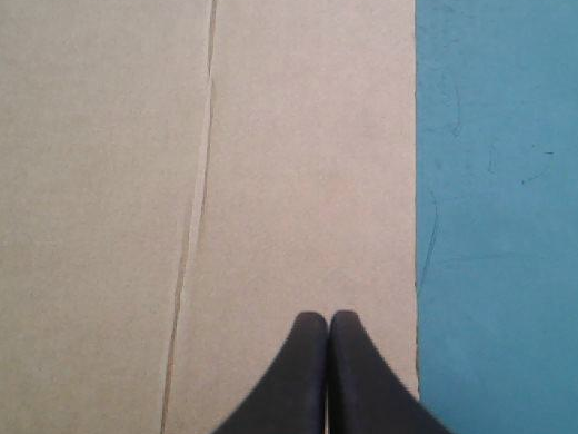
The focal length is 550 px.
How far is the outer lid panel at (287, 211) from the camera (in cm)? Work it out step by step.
Real span: about 9.5 cm
Edges: (205, 211), (414, 211)
Apparent span = 414 - 205 = 209 px
Depth = focal length * real span / apparent span = 550 * 9.5 / 209 = 25.0 cm
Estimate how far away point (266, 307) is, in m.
0.237
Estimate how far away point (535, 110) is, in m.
0.262
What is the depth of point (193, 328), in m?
0.235
